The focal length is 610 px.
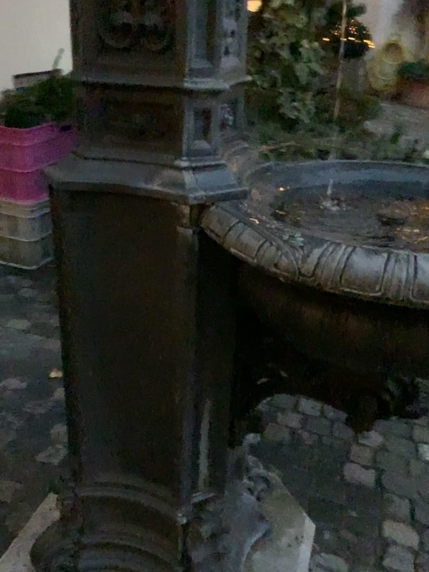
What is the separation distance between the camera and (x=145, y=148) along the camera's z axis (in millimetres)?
1010

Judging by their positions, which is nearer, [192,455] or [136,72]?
[136,72]

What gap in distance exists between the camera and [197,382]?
1.11 metres

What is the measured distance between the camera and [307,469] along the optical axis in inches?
76.6

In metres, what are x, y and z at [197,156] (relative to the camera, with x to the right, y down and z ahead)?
(-0.03, -0.21, 1.00)

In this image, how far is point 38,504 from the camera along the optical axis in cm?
158

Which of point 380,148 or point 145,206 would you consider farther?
point 380,148

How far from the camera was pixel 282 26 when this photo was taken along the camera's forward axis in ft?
8.55

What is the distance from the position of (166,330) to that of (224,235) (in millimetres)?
258

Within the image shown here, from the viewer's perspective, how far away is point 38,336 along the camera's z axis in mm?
2520

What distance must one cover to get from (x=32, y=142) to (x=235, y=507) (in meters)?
2.15

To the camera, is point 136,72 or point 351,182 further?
point 351,182

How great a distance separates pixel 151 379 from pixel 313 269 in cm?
47

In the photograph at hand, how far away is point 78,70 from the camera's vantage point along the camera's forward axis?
99 cm

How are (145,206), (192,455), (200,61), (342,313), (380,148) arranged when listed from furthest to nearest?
(380,148)
(192,455)
(145,206)
(200,61)
(342,313)

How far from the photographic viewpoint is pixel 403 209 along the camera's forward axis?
114 cm

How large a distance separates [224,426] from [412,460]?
107cm

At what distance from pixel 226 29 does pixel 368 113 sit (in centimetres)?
194

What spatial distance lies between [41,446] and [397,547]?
1111 mm

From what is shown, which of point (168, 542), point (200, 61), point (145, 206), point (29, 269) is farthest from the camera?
point (29, 269)

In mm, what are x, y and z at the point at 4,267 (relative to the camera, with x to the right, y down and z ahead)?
(-1069, -97, 3076)

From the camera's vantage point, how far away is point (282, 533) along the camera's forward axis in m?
1.52

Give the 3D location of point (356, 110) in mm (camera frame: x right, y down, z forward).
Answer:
(636, -782, 2769)
